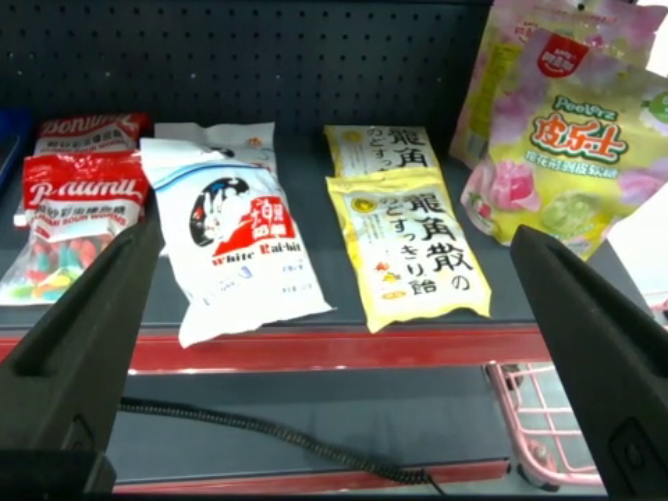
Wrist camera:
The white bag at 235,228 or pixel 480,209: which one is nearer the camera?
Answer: white bag at 235,228
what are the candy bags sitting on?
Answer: a dark shelf with a red front edge
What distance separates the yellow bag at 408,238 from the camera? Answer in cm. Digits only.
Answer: 46.0
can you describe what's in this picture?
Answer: a gripper is reaching toward a dark store-style shelf with several bags of candy laid out in a row, including red, white, yellow and pink packaging.
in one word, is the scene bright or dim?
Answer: bright
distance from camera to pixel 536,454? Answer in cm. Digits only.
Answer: 74.5
